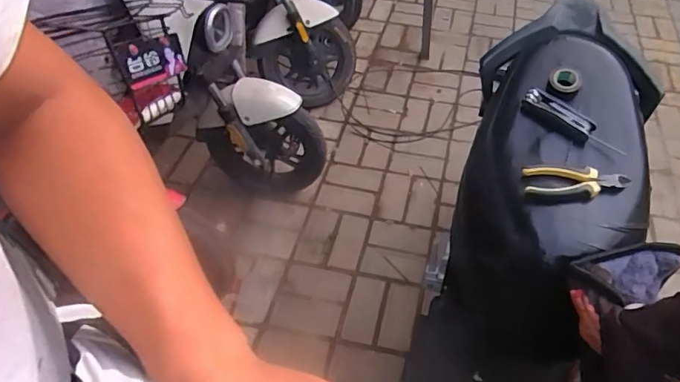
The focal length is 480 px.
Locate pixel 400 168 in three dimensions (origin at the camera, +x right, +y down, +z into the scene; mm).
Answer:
(219, -79, 1665)

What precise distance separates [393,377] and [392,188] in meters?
0.609

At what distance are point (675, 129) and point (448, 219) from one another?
101.7 cm

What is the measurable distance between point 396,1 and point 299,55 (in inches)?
33.30

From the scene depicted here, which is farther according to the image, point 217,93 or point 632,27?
point 632,27

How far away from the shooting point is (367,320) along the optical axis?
1358mm

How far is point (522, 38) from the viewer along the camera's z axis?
2.760 feet

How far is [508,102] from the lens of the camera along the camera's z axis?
2.574 feet

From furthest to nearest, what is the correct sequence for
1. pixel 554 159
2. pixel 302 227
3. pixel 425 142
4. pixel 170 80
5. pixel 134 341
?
pixel 425 142, pixel 302 227, pixel 170 80, pixel 554 159, pixel 134 341

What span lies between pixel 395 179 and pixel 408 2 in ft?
3.704

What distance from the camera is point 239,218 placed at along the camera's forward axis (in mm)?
1577

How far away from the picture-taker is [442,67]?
77.82 inches

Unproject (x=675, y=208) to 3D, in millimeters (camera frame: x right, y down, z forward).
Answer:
(1114, 65, 1444)

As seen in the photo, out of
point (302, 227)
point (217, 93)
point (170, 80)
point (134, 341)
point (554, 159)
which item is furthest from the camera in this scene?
point (302, 227)

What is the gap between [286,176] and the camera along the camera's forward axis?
62.76 inches

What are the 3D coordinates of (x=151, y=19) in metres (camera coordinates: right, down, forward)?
(-0.375, -0.353, 1.038)

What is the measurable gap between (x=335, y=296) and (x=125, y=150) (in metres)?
1.129

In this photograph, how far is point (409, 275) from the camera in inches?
55.46

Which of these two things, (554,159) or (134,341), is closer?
(134,341)

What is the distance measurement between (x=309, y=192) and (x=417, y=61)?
31.17 inches

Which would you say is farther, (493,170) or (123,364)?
(493,170)

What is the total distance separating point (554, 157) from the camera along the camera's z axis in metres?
0.687

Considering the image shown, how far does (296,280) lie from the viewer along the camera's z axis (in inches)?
57.50
